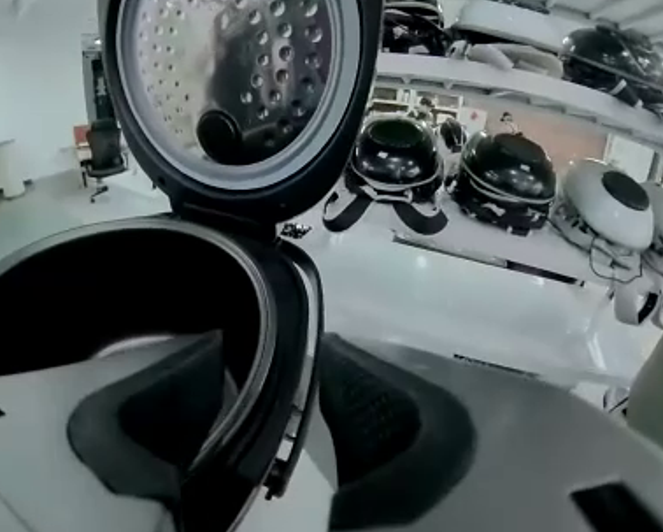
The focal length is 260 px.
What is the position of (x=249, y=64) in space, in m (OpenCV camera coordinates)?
(-0.056, -0.149, 0.154)

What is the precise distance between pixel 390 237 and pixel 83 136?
4401mm

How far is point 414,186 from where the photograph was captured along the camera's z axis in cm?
79.4

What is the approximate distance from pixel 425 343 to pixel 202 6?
1.04 meters

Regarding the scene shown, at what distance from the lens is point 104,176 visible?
2598mm

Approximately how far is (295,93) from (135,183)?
1843 mm

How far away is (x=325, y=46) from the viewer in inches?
5.30

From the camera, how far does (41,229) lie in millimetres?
1522

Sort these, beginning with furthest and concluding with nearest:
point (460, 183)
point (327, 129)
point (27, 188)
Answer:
point (27, 188)
point (460, 183)
point (327, 129)

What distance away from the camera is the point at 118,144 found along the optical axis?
2768mm

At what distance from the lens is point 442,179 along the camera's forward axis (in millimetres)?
877

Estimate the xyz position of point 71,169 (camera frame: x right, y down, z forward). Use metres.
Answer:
(-3.925, -1.301, 2.631)

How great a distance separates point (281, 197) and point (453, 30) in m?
0.77

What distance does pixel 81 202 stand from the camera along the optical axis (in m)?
2.47

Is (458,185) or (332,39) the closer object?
(332,39)

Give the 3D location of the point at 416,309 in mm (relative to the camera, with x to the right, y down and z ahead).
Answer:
(334, 175, 1075)

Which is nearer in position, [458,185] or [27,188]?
[458,185]

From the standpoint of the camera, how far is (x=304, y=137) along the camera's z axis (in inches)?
7.14

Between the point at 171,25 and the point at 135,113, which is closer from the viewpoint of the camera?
the point at 171,25

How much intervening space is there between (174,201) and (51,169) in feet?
14.86

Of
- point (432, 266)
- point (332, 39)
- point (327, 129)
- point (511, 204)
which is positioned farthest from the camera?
point (432, 266)

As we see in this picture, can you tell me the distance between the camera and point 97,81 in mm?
3127

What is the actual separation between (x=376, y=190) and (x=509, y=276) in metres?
0.99
